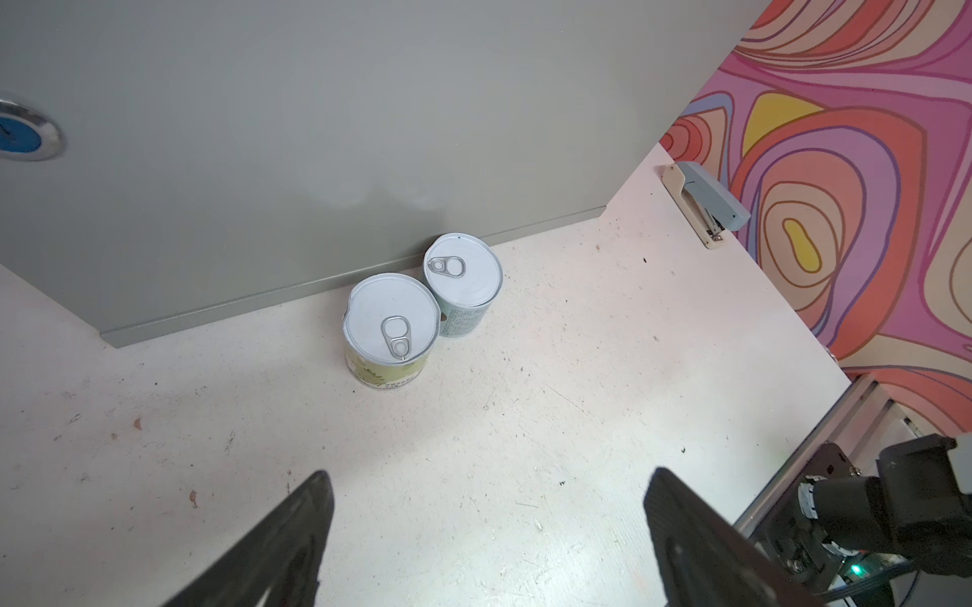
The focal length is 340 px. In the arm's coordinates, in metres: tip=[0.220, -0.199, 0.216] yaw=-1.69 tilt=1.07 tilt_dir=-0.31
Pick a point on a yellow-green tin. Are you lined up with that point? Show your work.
Yellow-green tin: at (391, 328)
Spot straight below the gripper: (395, 518)
Offset right in the picture ≈ -0.026 m
Offset up in the picture ≈ 0.117 m
Picture right, in the arm's axes = (cos(yaw), sin(yaw)) = (cos(-1.69), sin(-1.69)) = (-0.119, -0.993)
Picture up, in the arm's axes = (-sin(yaw), cos(yaw)) = (0.993, -0.119)
Move = offset right × picture right + offset up × picture up = -0.026 × (-0.119, -0.993) + 0.117 × (0.993, -0.119) = (0.119, 0.012) m
Goal = tip + move = (0.220, -0.199) + (0.119, 0.012) = (0.339, -0.187) m
Length of the move = √(0.119² + 0.012²) = 0.120 m
Lined up (within 0.02 m)? 0.120 ≥ 0.02, so no
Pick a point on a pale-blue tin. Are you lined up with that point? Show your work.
Pale-blue tin: at (462, 284)
Spot straight below the gripper: (395, 518)
Offset right in the picture ≈ 0.028 m
Offset up in the picture ≈ 0.165 m
Picture right, in the arm's axes = (cos(yaw), sin(yaw)) = (cos(-1.69), sin(-1.69)) = (-0.119, -0.993)
Picture up, in the arm's axes = (-sin(yaw), cos(yaw)) = (0.993, -0.119)
Move = offset right × picture right + offset up × picture up = 0.028 × (-0.119, -0.993) + 0.165 × (0.993, -0.119) = (0.161, -0.047) m
Goal = tip + move = (0.220, -0.199) + (0.161, -0.047) = (0.381, -0.246) m
Length of the move = √(0.161² + (-0.047)²) = 0.168 m
Lined up (within 0.02 m)? 0.168 ≥ 0.02, so no
